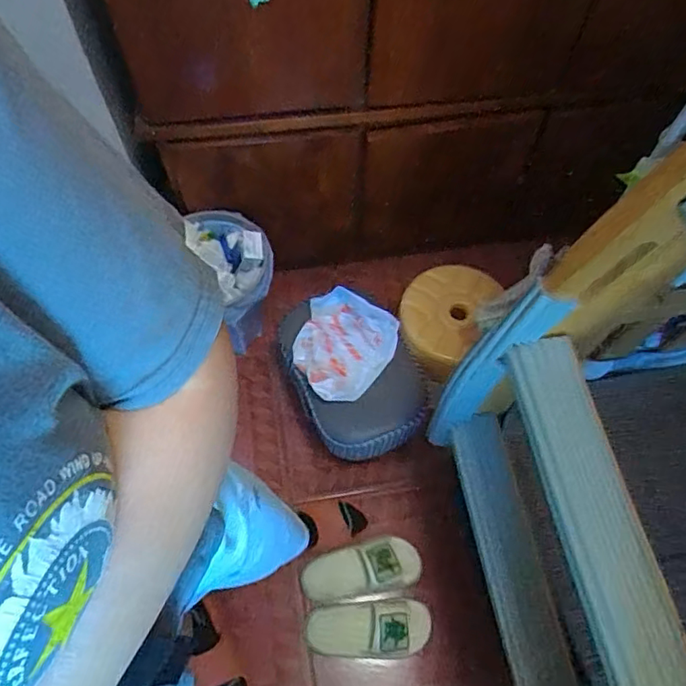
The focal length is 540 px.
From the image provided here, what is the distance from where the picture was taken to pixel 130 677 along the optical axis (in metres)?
0.328

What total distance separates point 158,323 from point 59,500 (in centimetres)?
7.5

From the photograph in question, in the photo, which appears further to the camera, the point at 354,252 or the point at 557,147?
the point at 354,252

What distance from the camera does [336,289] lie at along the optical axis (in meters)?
1.153

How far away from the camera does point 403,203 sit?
1.395 meters

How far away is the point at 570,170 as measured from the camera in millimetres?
1259

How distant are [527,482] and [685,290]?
37.4 cm

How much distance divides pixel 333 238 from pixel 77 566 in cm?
138.9

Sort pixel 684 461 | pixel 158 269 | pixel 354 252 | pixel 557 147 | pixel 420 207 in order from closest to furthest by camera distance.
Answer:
pixel 158 269 < pixel 684 461 < pixel 557 147 < pixel 420 207 < pixel 354 252

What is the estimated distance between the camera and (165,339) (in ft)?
0.719

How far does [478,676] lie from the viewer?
1035mm

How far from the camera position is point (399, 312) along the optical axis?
1.166 metres

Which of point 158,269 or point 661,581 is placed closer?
point 158,269

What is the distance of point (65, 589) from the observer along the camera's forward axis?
17.3 cm

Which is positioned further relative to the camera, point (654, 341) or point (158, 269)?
point (654, 341)

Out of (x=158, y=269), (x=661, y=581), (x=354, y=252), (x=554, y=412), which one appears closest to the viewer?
(x=158, y=269)

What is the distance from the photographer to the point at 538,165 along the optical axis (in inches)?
49.37

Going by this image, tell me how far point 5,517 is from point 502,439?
2.708 ft

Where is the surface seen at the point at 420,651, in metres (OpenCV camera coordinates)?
(0.153, 0.606, 1.057)

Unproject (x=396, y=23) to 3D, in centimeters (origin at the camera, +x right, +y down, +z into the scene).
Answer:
(8.5, -50.9, 85.7)

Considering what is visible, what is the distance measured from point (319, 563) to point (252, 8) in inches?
39.79

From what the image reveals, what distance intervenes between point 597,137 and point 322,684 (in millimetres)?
1261

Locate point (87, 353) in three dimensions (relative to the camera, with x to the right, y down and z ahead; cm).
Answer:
(-9.4, 0.4, 19.8)
